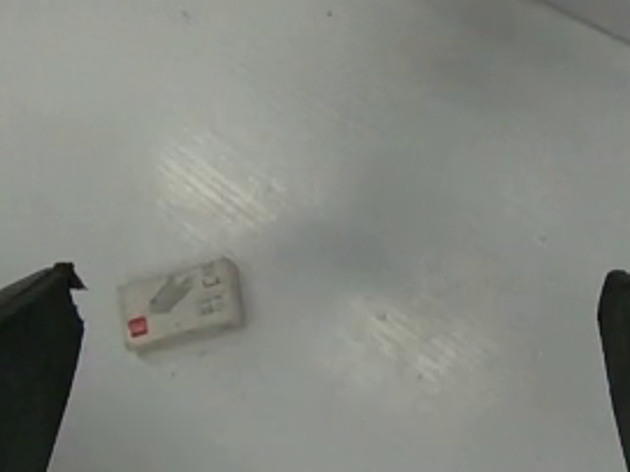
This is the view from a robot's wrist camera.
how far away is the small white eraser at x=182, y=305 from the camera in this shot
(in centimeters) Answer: About 41.1 centimeters from the camera.
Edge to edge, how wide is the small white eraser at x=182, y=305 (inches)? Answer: My estimate is 1.2 inches.
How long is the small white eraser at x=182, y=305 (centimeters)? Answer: Looks like 5.4 centimeters.
